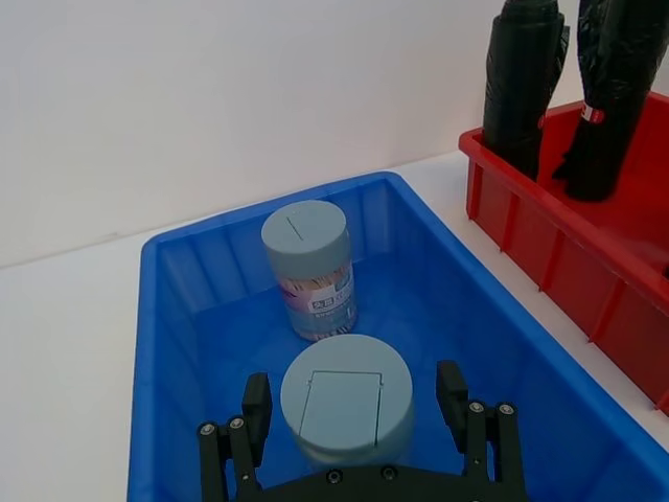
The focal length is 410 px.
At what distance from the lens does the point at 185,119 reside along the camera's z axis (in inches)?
13.67

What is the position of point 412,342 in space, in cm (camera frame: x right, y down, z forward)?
(4.9, 6.2, 26.3)

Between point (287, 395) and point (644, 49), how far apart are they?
0.31m

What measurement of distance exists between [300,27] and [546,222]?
240mm

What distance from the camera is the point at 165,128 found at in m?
0.35

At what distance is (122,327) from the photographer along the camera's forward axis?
0.998 ft

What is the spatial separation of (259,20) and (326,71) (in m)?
0.07

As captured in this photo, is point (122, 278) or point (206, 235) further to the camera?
point (122, 278)

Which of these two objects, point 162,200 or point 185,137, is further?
point 162,200

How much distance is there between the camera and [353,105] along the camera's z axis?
1.259ft

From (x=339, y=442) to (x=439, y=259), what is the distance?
0.13 meters

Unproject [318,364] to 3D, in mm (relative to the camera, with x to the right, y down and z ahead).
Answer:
(-7, 50, 171)

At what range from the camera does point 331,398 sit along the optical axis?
0.493 ft

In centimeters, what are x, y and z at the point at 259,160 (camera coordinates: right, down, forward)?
(-7.2, -8.0, 38.9)

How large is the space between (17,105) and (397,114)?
0.32 metres

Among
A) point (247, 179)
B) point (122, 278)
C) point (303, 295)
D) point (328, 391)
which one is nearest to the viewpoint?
point (328, 391)

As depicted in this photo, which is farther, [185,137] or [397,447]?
[185,137]

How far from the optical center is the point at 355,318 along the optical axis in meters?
0.28

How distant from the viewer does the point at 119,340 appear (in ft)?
0.97

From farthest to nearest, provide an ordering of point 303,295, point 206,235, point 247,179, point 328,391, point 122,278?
point 247,179, point 122,278, point 206,235, point 303,295, point 328,391

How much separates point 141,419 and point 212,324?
4.97 inches

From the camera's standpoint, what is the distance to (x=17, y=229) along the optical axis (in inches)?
14.10

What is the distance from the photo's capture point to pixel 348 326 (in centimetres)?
26.6
